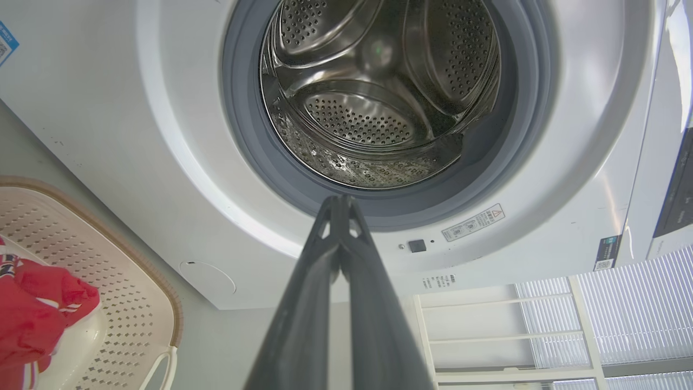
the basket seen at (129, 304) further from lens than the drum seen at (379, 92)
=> Nope.
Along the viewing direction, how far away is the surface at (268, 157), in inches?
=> I'd say 13.5 in.
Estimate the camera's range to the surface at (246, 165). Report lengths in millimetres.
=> 351 mm or so.
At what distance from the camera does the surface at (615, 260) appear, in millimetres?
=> Close to 332 mm.
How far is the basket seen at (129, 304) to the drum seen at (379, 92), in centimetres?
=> I'd say 62.1 cm.
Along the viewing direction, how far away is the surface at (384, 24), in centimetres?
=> The surface at (384, 24) sits about 55.0 cm away.
